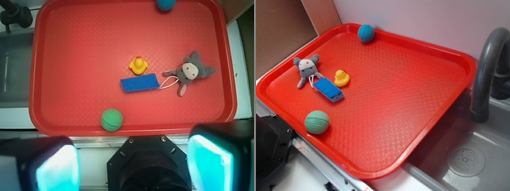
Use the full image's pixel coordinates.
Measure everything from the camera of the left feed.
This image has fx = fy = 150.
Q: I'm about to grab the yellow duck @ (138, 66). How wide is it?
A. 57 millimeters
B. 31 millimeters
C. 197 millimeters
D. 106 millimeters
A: B
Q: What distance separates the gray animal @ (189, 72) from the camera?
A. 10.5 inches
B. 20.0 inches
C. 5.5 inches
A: A
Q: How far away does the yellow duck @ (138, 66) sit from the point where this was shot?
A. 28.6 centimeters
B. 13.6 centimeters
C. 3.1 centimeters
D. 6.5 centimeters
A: A
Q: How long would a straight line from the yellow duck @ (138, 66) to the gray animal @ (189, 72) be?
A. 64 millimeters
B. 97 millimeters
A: B
